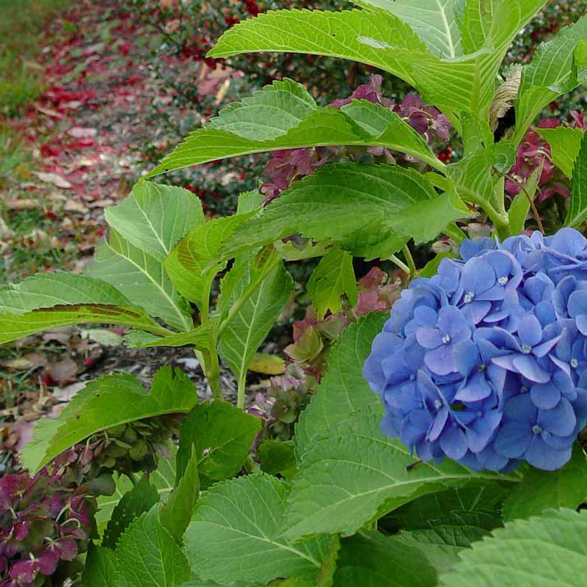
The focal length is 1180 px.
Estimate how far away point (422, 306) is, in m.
0.573
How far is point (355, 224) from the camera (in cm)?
63.7
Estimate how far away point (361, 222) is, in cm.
63.9
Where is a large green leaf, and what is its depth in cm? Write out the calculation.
Pixel: (293, 129)
Endpoints: (148, 174), (406, 124)
Apparent size = sqrt((406 - 148)^2 + (174 - 124)^2) = 263 px
True size ≈ 14.5 cm
Distance = focal length * true size / apparent size = 1180 * 14.5 / 263 = 65.1 cm
